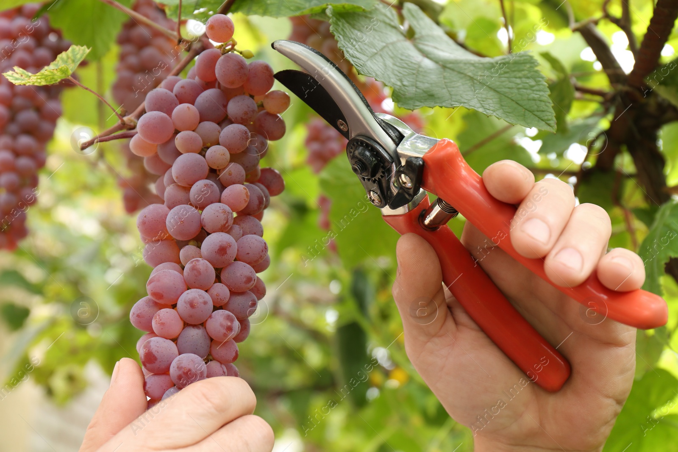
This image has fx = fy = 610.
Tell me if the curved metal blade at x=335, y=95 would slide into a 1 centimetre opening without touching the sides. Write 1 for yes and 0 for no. 0
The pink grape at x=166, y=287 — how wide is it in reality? Best guess: 1.6 centimetres.
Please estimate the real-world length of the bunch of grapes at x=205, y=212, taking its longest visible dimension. around 16.3 centimetres
